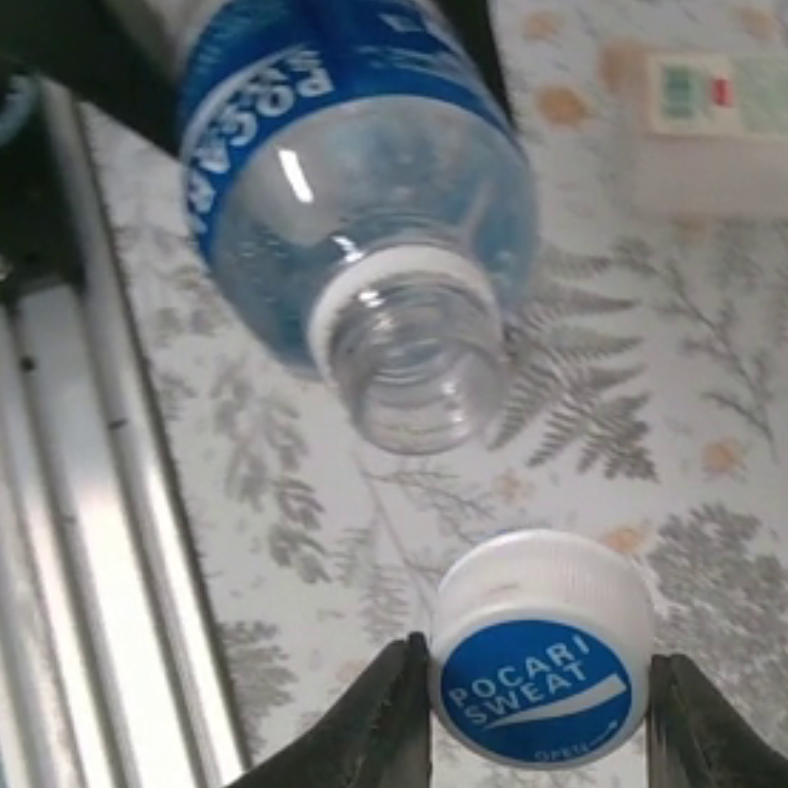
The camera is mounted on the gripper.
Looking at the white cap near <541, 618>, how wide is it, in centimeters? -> 2.8 centimetres
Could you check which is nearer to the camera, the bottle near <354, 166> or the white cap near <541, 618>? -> the white cap
